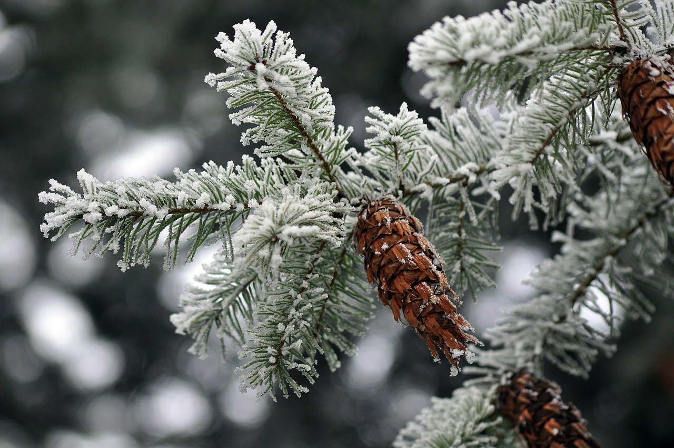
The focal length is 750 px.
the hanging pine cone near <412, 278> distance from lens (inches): 11.4
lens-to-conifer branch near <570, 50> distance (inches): 11.0
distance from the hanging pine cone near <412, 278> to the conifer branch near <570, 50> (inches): 4.1
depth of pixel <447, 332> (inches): 10.9
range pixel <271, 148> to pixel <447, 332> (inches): 4.1
